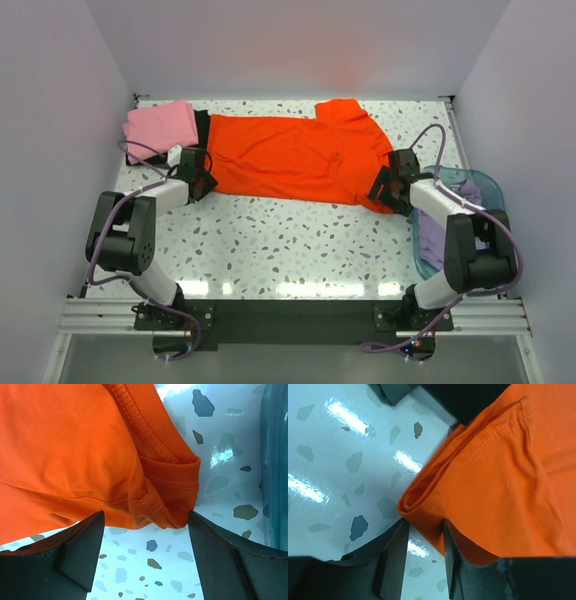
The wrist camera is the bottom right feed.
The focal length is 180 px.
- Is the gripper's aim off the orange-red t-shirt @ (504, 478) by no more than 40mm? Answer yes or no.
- no
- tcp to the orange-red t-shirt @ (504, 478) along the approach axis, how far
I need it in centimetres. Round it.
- approximately 4cm
